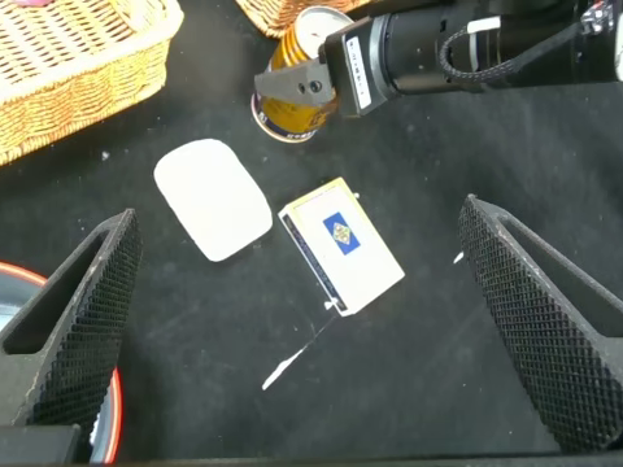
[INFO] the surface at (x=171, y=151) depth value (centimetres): 30.9
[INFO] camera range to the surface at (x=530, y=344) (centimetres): 9.5
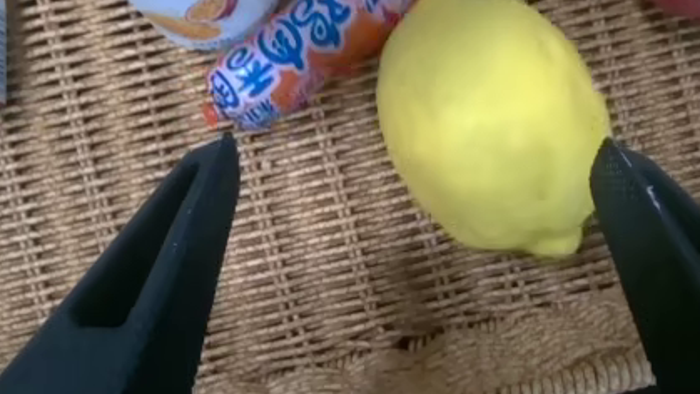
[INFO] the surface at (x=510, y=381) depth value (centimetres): 14.8
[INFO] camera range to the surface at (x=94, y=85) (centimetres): 20.7
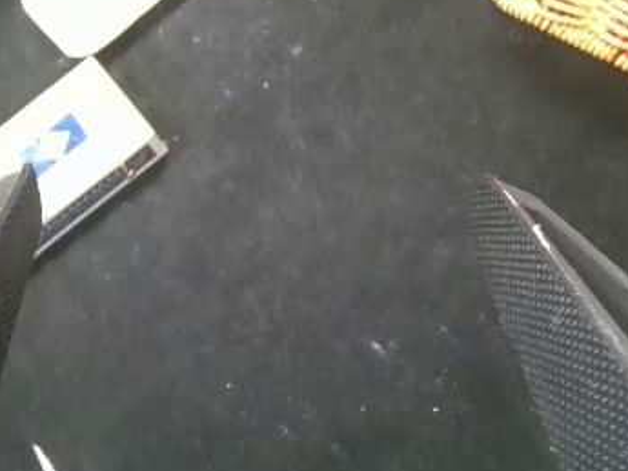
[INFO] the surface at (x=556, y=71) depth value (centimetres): 25.1
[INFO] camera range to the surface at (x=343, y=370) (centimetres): 22.0
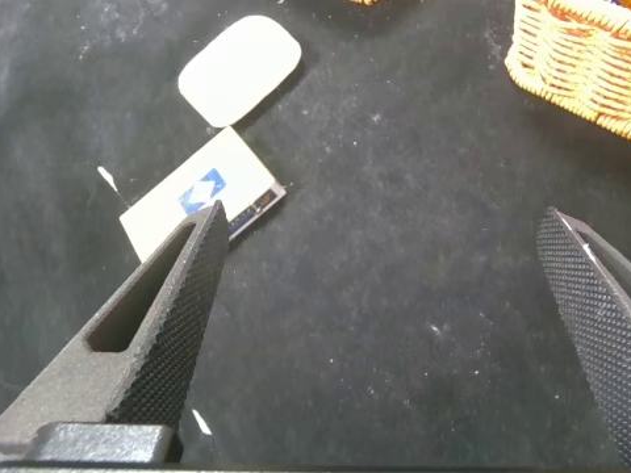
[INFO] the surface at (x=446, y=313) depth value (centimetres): 21.2
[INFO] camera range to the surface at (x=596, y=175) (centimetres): 20.9
